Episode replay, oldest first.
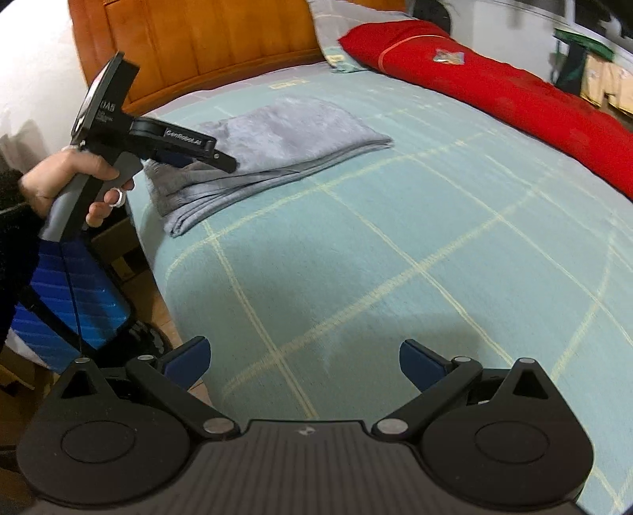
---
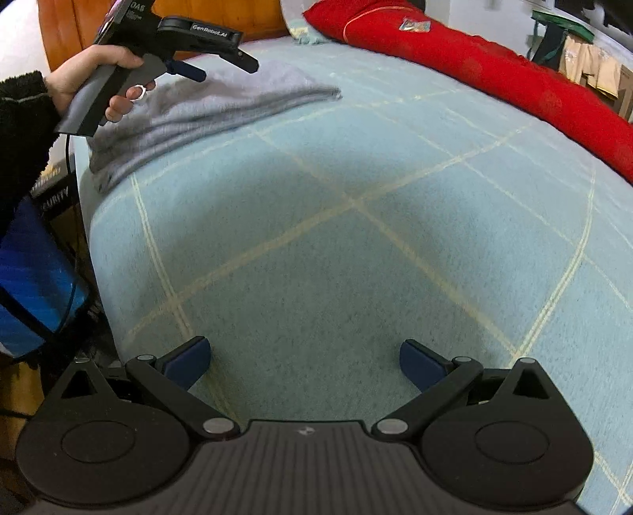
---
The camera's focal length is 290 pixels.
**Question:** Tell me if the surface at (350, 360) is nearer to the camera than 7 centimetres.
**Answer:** No

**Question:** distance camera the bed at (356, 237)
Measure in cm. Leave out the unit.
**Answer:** 22.1

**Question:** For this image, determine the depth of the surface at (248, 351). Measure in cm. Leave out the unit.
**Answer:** 16.8

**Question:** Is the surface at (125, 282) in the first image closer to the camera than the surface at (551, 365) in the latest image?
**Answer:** No

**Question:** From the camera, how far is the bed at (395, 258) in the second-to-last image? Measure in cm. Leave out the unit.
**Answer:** 29.7

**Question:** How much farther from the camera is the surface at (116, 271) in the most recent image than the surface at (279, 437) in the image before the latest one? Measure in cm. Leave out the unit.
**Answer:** 15.4

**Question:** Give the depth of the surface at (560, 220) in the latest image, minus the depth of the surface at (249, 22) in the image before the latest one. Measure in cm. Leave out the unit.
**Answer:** -55.8

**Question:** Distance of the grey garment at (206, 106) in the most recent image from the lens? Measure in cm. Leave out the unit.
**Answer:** 32.3

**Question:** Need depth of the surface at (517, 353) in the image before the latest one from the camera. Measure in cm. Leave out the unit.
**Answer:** 20.7

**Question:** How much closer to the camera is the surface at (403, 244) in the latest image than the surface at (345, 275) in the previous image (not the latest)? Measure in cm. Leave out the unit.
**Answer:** 7.2

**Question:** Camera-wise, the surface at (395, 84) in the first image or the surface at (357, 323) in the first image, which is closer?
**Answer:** surface at (357, 323) in the first image

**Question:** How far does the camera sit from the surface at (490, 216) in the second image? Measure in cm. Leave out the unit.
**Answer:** 23.7

